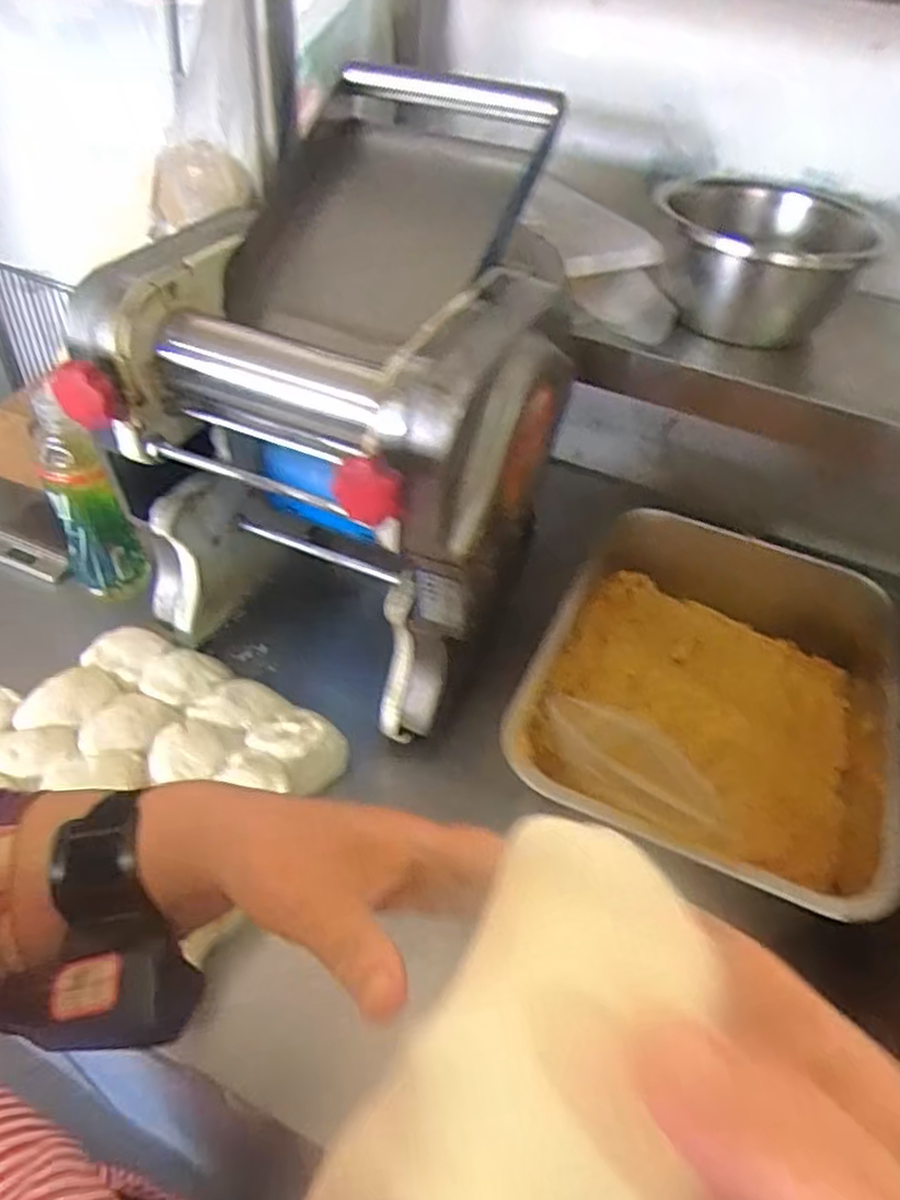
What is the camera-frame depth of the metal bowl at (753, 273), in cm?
68.5
